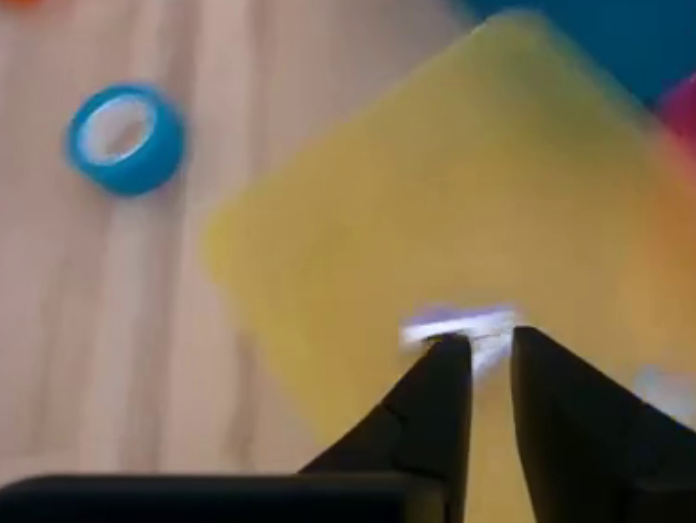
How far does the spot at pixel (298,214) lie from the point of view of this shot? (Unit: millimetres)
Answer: 295 millimetres
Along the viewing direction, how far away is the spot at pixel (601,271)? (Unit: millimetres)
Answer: 276 millimetres
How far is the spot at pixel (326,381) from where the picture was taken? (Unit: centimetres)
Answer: 29.6 centimetres
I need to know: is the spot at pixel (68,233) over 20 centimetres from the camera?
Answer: yep
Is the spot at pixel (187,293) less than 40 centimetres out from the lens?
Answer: yep
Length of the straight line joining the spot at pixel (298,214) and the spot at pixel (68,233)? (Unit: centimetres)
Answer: 15.2 centimetres
